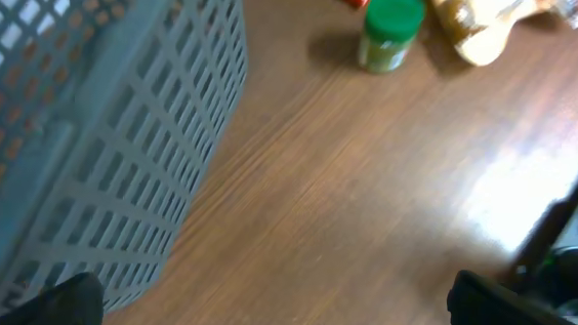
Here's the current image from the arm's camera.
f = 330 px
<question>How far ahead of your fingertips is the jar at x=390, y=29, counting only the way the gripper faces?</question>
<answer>roughly 34.9 centimeters</answer>
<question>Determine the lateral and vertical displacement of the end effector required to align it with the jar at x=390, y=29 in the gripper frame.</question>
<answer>right: 11.9 centimeters, up: 5.3 centimeters</answer>
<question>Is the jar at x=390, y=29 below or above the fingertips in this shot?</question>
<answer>above</answer>
